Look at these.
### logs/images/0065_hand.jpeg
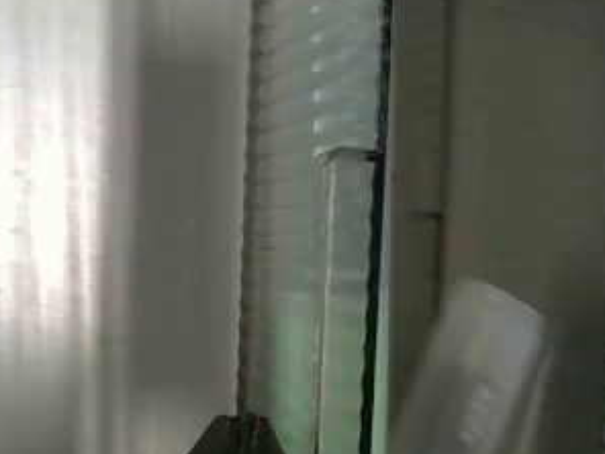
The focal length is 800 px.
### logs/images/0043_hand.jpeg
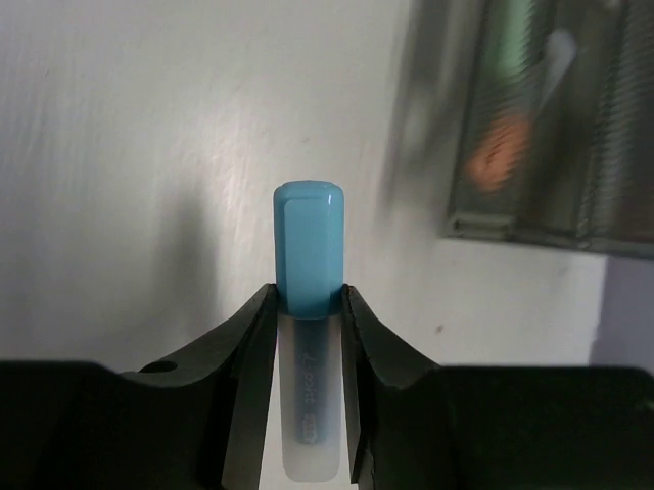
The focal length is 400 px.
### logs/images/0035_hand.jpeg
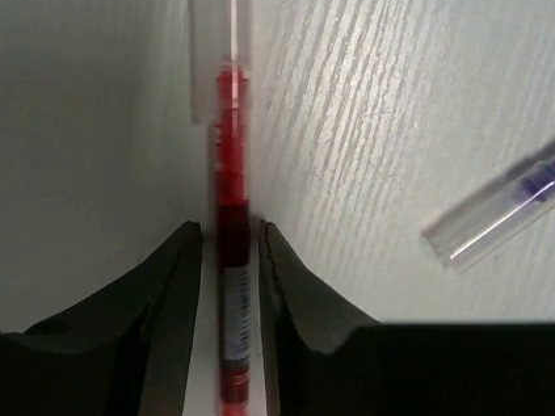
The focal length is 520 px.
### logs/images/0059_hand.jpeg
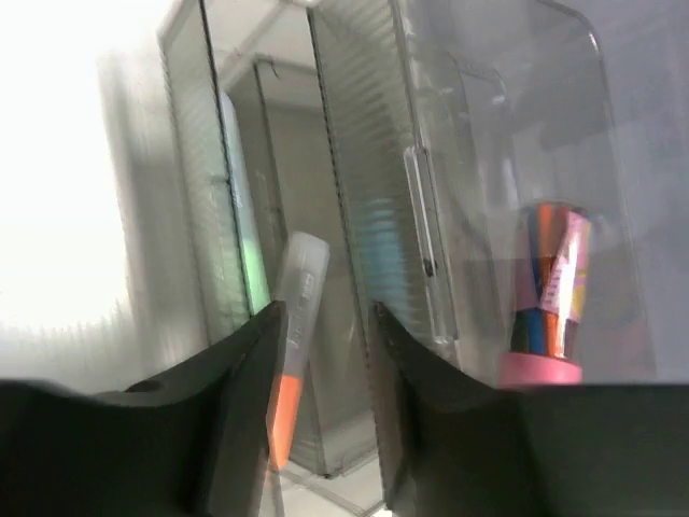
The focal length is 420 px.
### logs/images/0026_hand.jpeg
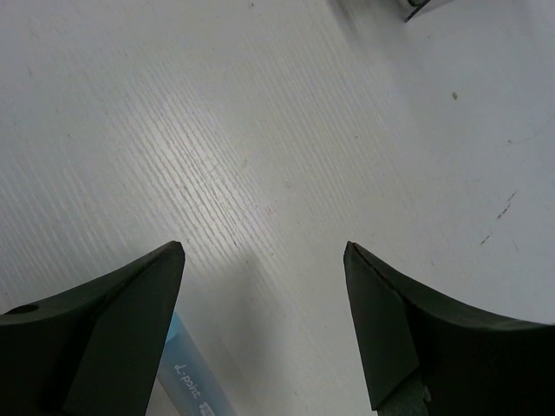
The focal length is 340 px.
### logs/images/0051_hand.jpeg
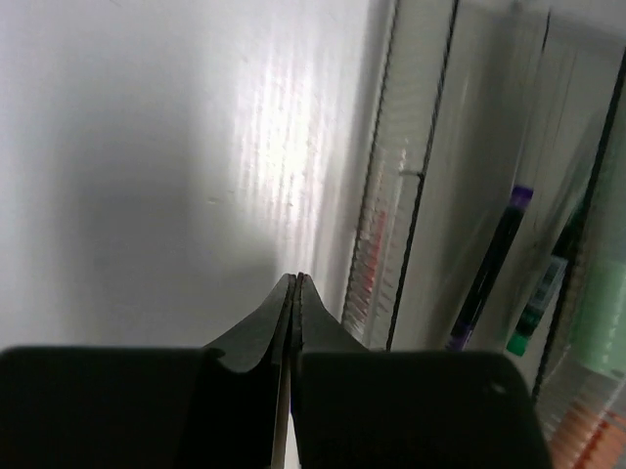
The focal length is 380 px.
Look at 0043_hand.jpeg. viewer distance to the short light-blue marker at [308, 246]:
130 millimetres.
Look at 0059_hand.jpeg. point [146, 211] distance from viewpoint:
242 millimetres.
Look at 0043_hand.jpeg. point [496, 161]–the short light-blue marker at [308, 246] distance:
160 millimetres.
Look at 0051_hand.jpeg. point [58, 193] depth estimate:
155 millimetres.
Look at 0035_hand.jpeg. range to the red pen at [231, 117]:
141 millimetres.
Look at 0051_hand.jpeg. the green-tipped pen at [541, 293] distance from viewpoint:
209 millimetres.
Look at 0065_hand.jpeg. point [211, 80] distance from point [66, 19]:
40 millimetres.
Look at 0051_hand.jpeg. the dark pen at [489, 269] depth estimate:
208 millimetres.
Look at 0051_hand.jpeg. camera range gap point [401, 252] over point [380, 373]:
168 millimetres.
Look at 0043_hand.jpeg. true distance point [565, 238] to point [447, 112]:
132 millimetres.
